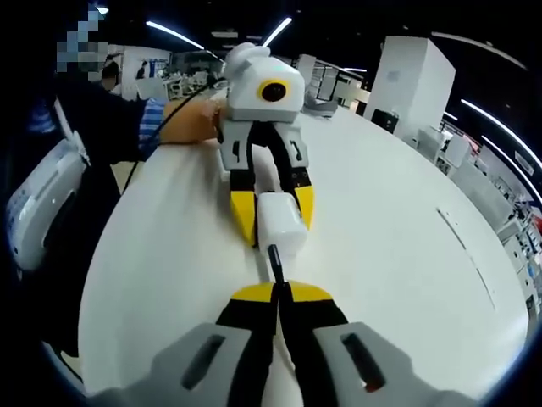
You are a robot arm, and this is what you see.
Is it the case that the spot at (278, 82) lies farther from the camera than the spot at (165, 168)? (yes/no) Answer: no
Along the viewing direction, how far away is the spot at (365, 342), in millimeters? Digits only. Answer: 44
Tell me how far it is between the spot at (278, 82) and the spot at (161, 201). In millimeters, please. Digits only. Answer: 176
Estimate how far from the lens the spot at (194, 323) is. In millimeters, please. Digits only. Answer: 93
